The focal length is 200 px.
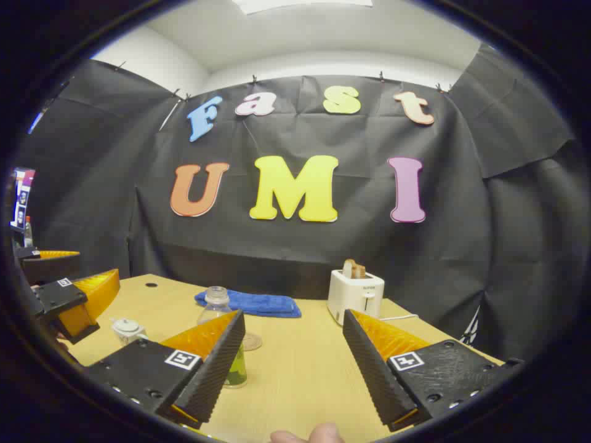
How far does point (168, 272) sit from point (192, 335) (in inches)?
39.33

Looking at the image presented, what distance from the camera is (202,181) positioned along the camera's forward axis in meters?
0.90

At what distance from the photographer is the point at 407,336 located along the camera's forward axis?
8.6 centimetres

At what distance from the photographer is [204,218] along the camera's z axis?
0.85 m

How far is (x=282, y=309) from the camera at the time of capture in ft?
1.97

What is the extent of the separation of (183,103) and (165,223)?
1112 millimetres

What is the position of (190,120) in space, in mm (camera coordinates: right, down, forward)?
(-705, -771, 1023)

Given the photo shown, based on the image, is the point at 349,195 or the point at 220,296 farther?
the point at 349,195

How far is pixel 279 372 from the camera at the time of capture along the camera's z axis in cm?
28.5

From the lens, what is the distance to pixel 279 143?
35.04 inches

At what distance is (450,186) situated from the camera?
702 millimetres

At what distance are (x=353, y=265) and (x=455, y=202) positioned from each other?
0.62 m

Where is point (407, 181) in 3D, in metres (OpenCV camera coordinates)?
(0.476, -0.196, 0.732)

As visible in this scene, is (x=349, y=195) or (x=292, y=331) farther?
(x=349, y=195)

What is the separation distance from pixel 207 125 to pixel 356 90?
0.95 m

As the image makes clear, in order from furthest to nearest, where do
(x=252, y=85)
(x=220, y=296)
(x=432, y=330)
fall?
(x=252, y=85) > (x=432, y=330) > (x=220, y=296)

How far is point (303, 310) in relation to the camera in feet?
2.17
